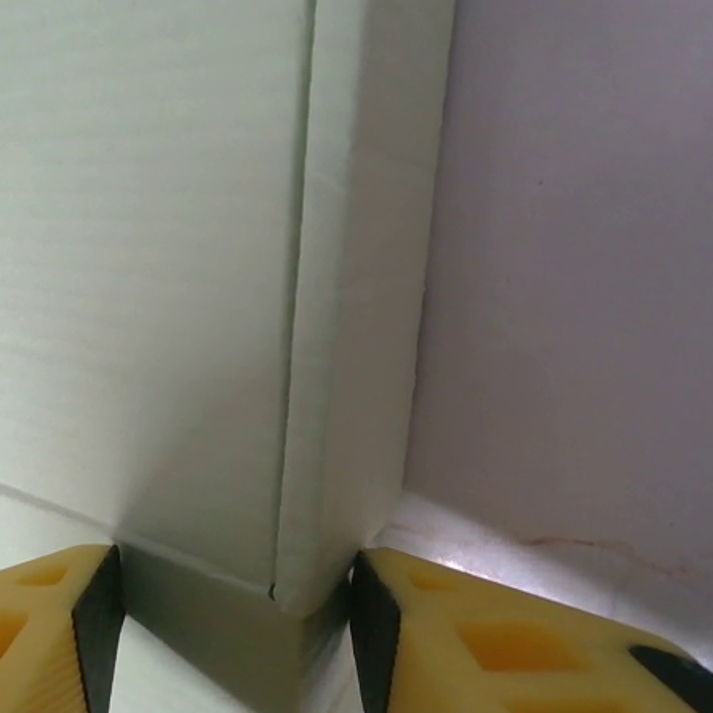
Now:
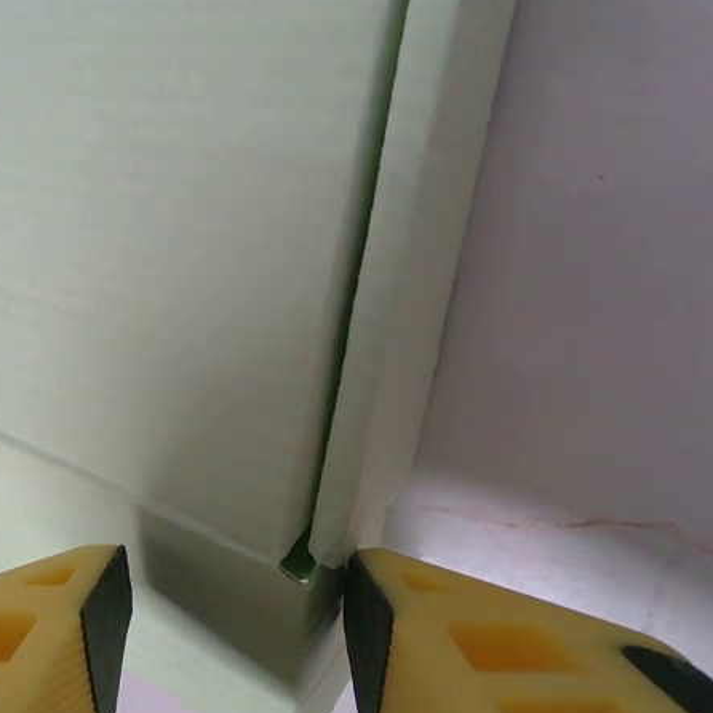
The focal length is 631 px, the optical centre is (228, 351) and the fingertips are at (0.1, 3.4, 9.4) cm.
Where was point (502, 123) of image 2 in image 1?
[449, 128]
